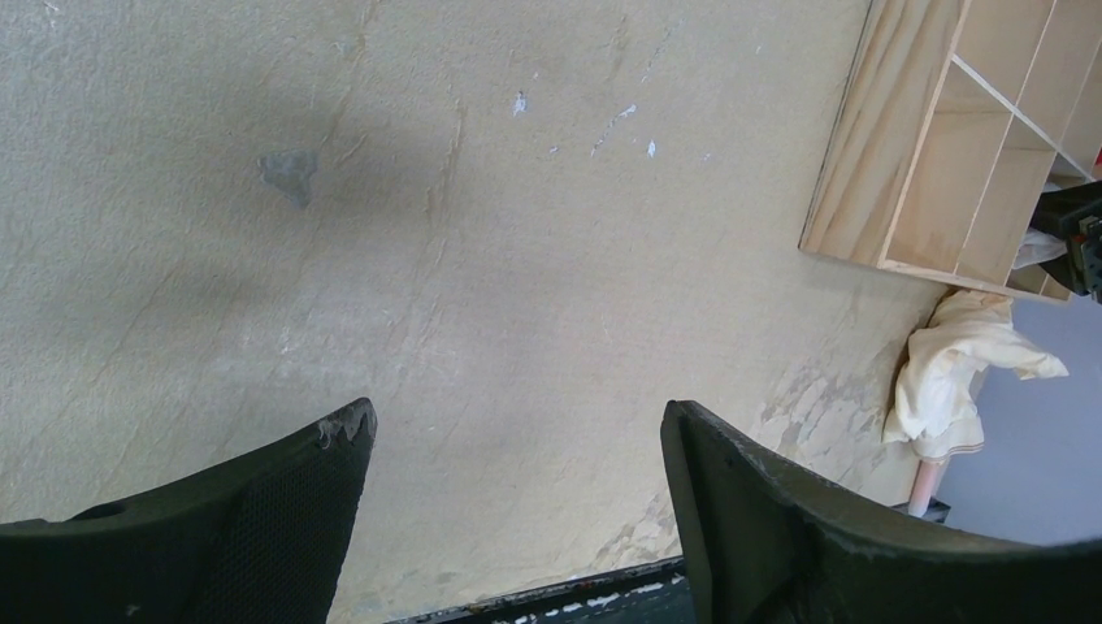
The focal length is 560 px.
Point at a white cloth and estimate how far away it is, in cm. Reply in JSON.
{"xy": [970, 338], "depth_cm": 44.9}
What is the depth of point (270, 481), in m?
0.09
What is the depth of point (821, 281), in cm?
37.1
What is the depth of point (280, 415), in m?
0.19
